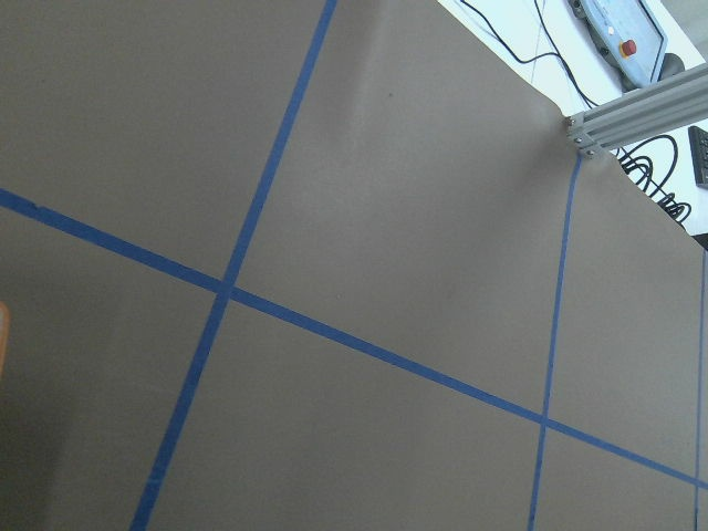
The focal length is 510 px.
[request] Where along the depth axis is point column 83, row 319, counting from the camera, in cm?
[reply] 32.7 cm.
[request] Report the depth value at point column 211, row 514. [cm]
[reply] 35.6 cm.
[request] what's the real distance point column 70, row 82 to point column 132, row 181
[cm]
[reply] 7.5 cm.
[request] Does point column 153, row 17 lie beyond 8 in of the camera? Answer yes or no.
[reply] Yes.
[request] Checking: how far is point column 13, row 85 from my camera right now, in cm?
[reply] 32.1 cm.
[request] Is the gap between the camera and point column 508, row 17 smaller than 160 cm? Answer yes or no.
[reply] Yes.
